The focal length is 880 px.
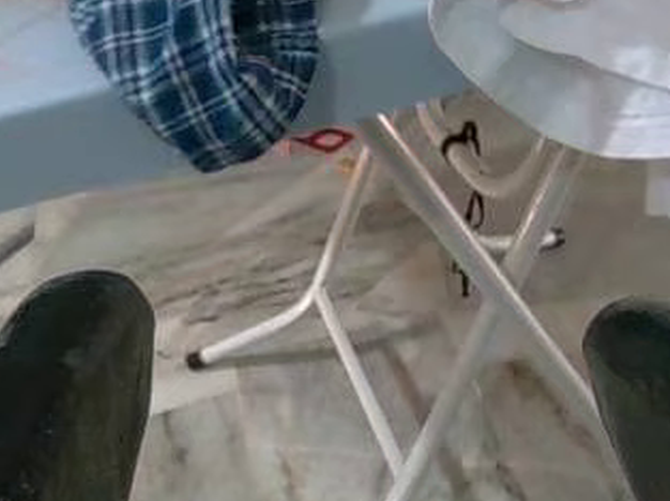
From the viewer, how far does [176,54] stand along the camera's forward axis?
310mm

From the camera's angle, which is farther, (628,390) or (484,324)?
(484,324)

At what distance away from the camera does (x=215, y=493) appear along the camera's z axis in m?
1.109

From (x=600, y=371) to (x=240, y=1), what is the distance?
274 mm

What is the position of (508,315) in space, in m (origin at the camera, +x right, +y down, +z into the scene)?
(0.149, 0.057, 0.749)

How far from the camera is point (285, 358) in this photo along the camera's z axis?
128.3 centimetres

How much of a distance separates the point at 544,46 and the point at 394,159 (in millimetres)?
277

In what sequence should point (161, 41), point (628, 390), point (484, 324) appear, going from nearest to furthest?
point (628, 390), point (161, 41), point (484, 324)

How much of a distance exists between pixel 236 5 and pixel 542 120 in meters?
0.133

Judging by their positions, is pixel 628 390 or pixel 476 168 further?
pixel 476 168

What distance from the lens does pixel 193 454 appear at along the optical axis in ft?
3.819

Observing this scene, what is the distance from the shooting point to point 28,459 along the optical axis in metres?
0.064

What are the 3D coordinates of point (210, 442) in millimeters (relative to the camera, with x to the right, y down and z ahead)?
(-167, 261, 1177)

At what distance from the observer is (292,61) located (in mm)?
330

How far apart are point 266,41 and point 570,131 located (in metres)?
0.130

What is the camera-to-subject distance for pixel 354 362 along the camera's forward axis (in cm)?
104.2

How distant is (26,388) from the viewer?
0.071m

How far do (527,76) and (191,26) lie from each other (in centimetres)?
13.8

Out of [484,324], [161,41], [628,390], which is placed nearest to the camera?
[628,390]

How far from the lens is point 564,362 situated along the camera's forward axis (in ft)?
2.625

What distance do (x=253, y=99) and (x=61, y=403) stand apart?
0.253 m

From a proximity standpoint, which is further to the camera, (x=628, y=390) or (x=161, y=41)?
(x=161, y=41)

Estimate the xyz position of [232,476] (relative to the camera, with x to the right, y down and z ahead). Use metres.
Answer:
(-0.132, 0.295, 1.127)
